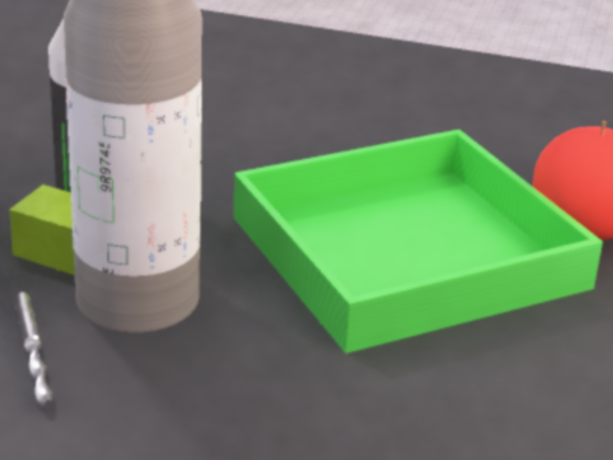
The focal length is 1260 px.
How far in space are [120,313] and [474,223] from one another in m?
0.264

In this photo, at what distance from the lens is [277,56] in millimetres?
1102

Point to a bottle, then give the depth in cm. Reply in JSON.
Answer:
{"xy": [133, 97], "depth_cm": 66.7}

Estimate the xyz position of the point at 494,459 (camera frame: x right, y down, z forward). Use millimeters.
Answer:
(98, 119, 671)

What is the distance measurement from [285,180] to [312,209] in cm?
2.9

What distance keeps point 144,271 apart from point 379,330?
0.464ft

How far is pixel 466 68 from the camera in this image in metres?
1.098

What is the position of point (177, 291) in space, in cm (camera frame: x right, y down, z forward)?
(-7.6, 3.6, 74.6)

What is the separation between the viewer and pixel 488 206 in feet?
2.918

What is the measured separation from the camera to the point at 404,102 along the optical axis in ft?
3.394

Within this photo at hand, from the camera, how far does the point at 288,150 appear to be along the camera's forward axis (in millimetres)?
953

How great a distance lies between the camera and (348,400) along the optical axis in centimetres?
70.5

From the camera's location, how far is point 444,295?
75.5 centimetres

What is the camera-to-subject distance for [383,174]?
90.0 cm
